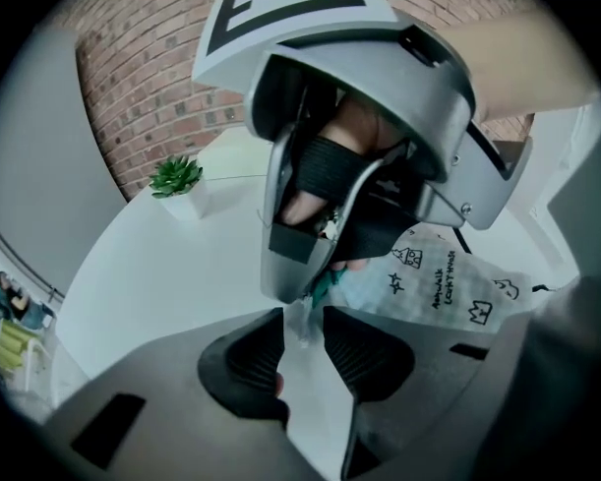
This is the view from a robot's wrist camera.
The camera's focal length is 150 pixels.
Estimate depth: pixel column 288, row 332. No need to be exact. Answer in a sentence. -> Measured from the camera, pixel column 288, row 332 is 10 cm away.
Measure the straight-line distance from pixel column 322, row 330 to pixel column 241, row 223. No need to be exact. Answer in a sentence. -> The Euclidean distance from pixel column 322, row 330 to pixel column 241, row 223 measures 15 cm.
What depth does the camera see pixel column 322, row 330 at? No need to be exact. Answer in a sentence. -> Pixel column 322, row 330 appears at a camera distance of 10 cm.
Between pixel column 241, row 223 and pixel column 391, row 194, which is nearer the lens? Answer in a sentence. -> In the depth comparison of pixel column 391, row 194 and pixel column 241, row 223, the closer one is pixel column 391, row 194.
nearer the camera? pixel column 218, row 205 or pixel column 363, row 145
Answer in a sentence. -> In this photo, of pixel column 218, row 205 and pixel column 363, row 145, the one closer to the camera is pixel column 363, row 145.
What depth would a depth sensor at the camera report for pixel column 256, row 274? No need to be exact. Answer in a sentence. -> Judging by eye, pixel column 256, row 274 is 14 cm from the camera.
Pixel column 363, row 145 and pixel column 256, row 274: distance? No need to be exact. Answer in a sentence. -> The 3D distance between pixel column 363, row 145 and pixel column 256, row 274 comes to 13 cm.
